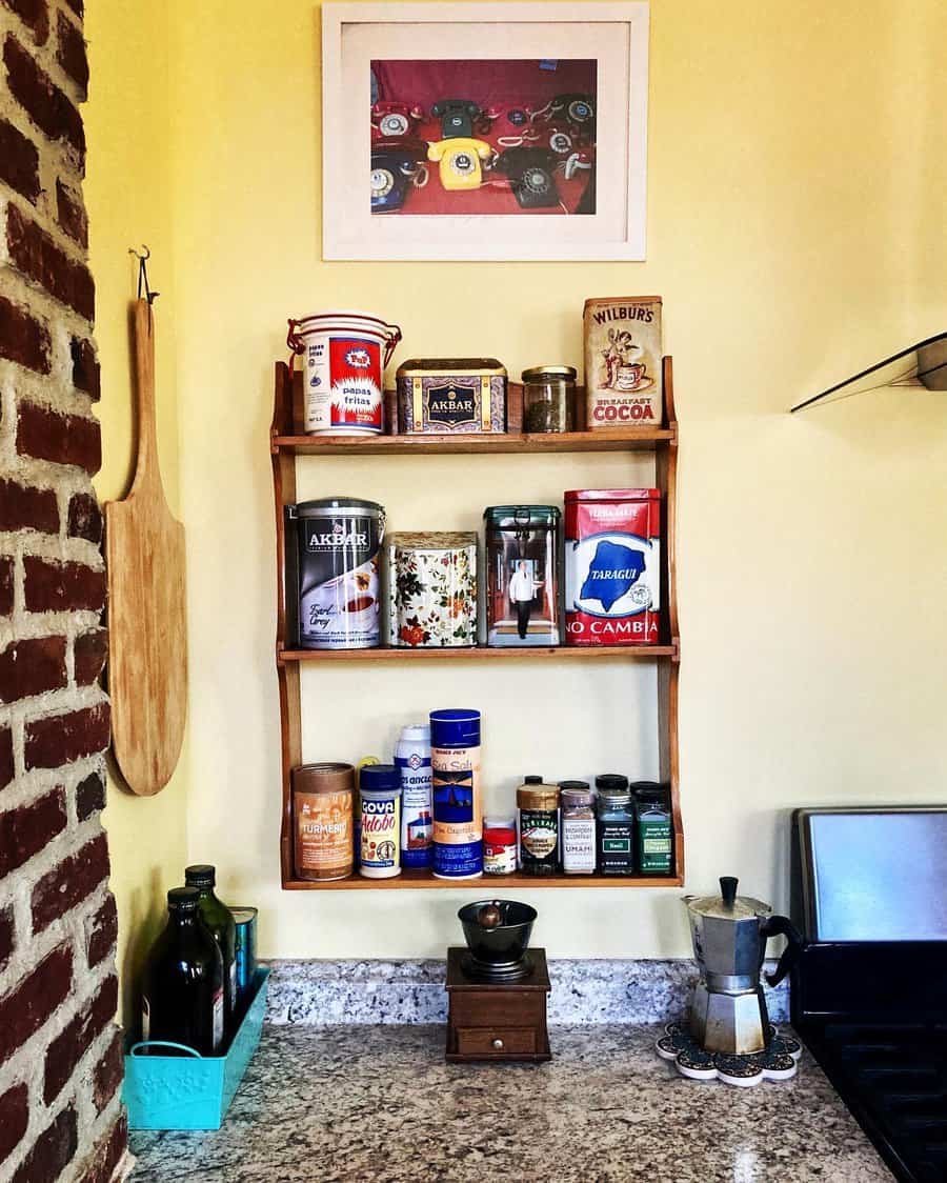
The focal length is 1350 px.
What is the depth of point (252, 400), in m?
1.571
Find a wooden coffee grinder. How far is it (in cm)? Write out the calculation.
Location: (497, 986)
Endpoints: (497, 899), (498, 1060)
Span in the image = √((498 − 497)² + (1060 − 899)²) = 161 px
Actual span ≈ 17.3 cm
Distance from the camera = focal length × actual span / span in the image = 1350 × 17.3 / 161 = 145.1 cm
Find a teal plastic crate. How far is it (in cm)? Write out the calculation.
Location: (190, 1077)
Endpoints: (127, 1123), (265, 1013)
Span in the image = √((265 − 127)² + (1123 − 1013)²) = 176 px
Actual span ≈ 17.4 cm
Distance from the camera = focal length × actual span / span in the image = 1350 × 17.4 / 176 = 133.5 cm
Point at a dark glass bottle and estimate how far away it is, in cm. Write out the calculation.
Location: (218, 933)
Endpoints: (201, 862), (232, 1030)
Span in the image = √((232 − 201)² + (1030 − 862)²) = 171 px
Actual span ≈ 18.0 cm
Distance from the camera = focal length × actual span / span in the image = 1350 × 18.0 / 171 = 142.1 cm
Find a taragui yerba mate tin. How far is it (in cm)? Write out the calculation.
Location: (612, 565)
Endpoints: (611, 644), (613, 488)
Span in the image = √((613 − 611)² + (644 − 488)²) = 156 px
Actual span ≈ 17.1 cm
Distance from the camera = focal length × actual span / span in the image = 1350 × 17.1 / 156 = 148.0 cm
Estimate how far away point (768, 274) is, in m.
1.563
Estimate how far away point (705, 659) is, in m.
1.577
